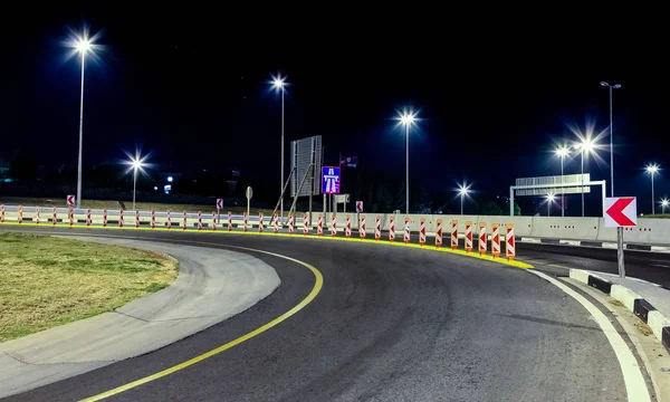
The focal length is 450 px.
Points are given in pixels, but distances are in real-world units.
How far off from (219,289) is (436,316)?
485cm

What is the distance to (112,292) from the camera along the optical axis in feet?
28.4

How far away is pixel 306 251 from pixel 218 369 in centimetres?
1245

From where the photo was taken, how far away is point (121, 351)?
545 centimetres

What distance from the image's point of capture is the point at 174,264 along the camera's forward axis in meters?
13.1

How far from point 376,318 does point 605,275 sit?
6949 millimetres

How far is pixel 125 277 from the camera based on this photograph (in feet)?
33.4

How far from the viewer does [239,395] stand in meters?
4.05

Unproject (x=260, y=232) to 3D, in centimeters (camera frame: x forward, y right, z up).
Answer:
(2816, -463, -198)

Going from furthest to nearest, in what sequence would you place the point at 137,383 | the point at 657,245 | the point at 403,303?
1. the point at 657,245
2. the point at 403,303
3. the point at 137,383

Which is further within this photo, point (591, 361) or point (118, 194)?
point (118, 194)

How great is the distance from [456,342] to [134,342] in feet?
13.4

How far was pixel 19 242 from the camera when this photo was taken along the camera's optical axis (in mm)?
15984

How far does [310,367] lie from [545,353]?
270 centimetres

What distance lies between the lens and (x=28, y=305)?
731 centimetres

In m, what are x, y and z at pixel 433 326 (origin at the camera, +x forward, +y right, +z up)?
(6.34, 1.39, -1.76)

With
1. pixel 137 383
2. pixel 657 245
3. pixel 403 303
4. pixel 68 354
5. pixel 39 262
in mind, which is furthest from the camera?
pixel 657 245

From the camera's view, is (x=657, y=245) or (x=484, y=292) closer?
(x=484, y=292)

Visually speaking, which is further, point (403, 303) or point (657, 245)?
point (657, 245)

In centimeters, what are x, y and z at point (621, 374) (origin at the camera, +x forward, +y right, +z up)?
(449, 285, -173)

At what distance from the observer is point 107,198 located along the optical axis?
211ft

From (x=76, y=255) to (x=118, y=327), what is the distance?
8.26 m

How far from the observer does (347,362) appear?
4.93 metres
